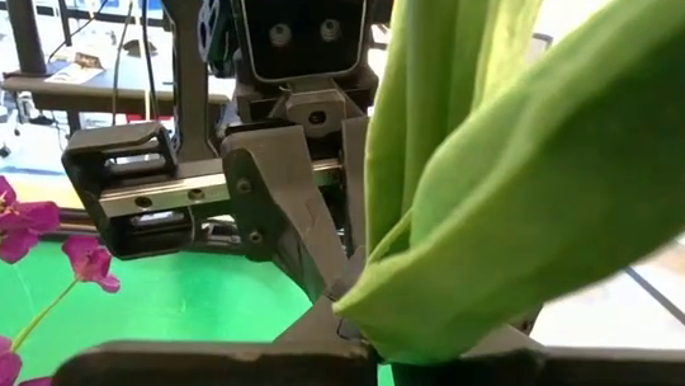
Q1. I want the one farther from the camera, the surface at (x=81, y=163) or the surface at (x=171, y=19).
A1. the surface at (x=171, y=19)

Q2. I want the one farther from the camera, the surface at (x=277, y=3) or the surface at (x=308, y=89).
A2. the surface at (x=308, y=89)

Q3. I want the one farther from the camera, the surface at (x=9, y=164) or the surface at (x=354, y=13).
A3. the surface at (x=9, y=164)

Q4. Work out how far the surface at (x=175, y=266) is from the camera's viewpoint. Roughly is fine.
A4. ~60cm

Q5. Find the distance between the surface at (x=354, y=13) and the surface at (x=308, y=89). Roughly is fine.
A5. ~3cm

